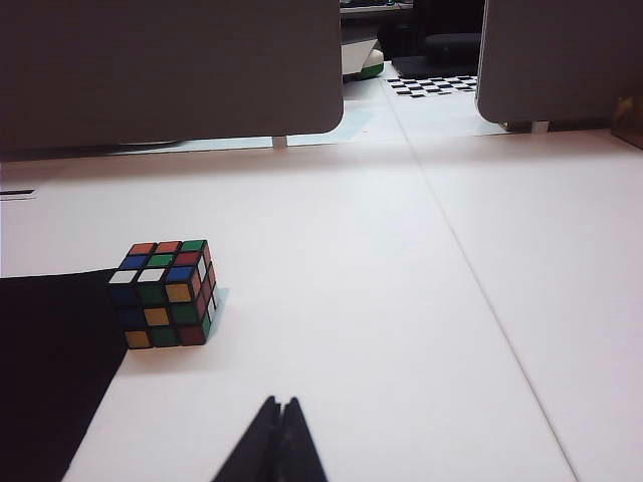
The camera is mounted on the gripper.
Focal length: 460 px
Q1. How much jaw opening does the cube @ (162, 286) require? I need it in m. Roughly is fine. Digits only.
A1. 0.08

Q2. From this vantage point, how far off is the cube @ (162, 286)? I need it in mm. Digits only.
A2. 308

